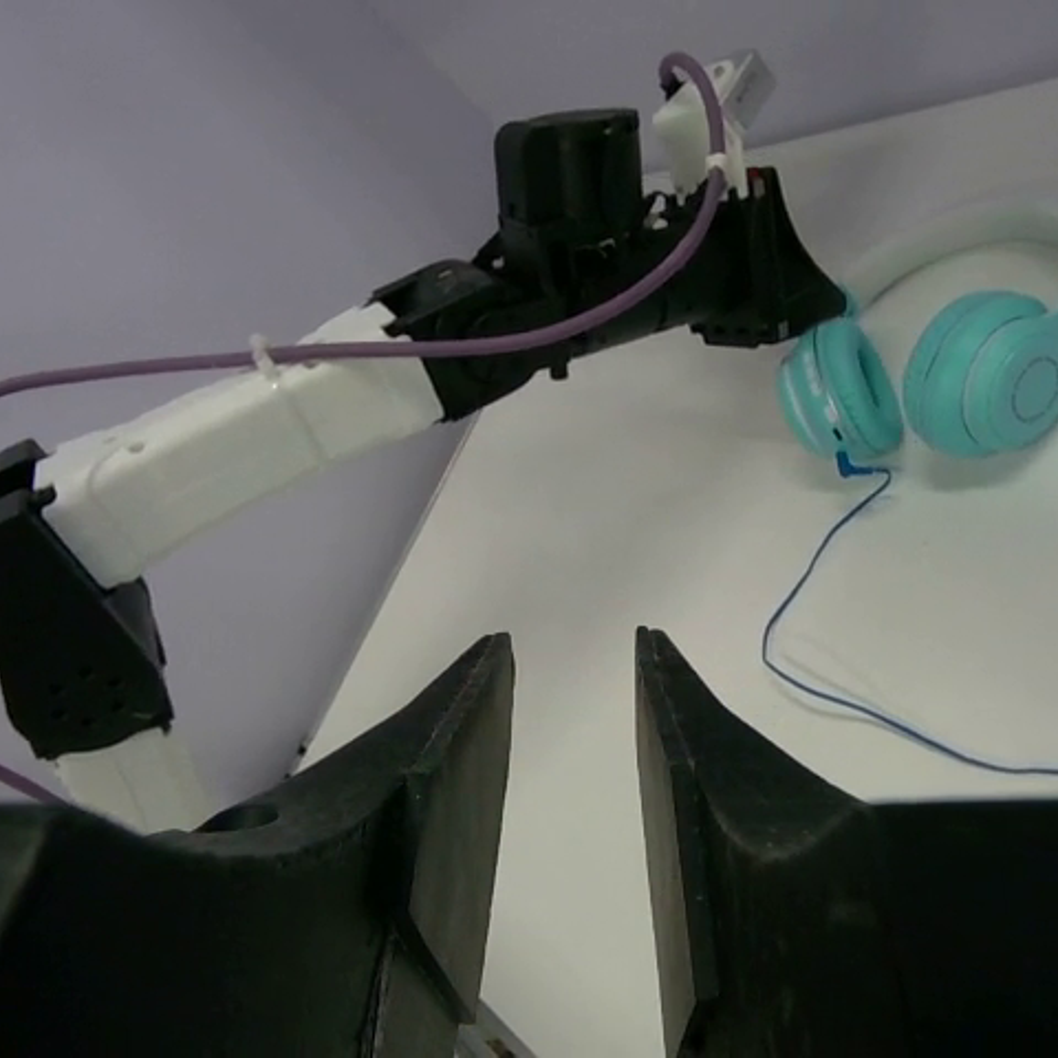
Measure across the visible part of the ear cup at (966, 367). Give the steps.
Actual span: about 8.1 cm
Edge pixels: (939, 451), (991, 292)
Span in pixels = sqrt((991 - 939)^2 + (451 - 292)^2) = 167 px
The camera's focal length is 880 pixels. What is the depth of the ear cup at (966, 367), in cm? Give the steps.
Depth = focal length * actual span / span in pixels = 880 * 8.1 / 167 = 42.7 cm
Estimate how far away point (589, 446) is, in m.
0.73
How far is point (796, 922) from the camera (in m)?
0.04
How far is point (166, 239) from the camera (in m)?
0.73
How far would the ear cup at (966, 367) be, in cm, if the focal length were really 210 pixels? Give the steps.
Depth = focal length * actual span / span in pixels = 210 * 8.1 / 167 = 10.2 cm
